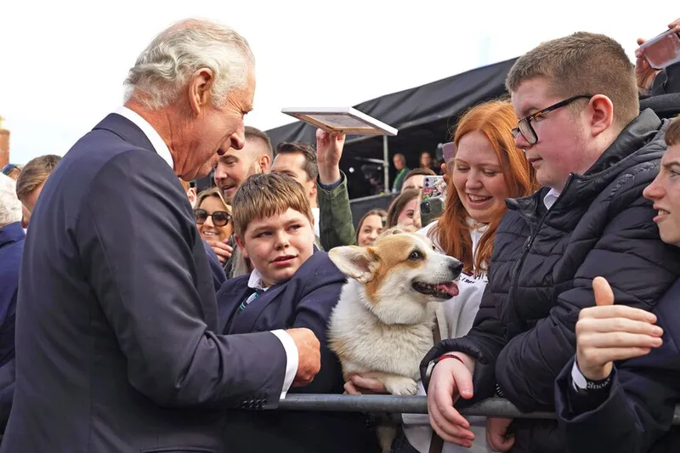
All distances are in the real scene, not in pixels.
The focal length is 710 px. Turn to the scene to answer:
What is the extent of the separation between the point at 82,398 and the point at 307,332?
0.74 metres

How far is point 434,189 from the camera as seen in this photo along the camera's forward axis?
498 cm

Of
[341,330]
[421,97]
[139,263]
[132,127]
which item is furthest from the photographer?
[421,97]

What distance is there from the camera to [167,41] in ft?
7.79

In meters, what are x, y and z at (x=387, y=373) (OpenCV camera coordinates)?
(0.20, 0.64, 3.09)

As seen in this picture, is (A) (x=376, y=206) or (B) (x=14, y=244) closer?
(B) (x=14, y=244)

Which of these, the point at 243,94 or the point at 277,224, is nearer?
the point at 243,94

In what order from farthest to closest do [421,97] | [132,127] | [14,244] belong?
[421,97] → [14,244] → [132,127]

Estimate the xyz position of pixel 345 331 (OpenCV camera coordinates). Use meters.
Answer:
(0.02, 0.47, 3.19)

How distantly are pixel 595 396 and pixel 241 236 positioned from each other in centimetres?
208

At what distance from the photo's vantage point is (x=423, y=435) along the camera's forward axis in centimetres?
299

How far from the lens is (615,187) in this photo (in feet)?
7.20

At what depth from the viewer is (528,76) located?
2598 mm

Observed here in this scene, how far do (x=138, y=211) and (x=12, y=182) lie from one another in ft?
10.1

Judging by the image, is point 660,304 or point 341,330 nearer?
point 660,304

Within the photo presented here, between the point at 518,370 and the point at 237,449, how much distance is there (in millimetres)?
1309

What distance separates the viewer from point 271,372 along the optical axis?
219 centimetres

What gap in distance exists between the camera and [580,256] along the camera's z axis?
220 cm

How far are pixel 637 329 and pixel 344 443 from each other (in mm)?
1614

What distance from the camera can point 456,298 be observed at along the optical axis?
10.8 ft

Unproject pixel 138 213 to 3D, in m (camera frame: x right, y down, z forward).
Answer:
(-0.57, -0.04, 2.00)

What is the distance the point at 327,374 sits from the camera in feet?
10.4

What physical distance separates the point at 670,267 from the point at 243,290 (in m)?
2.06
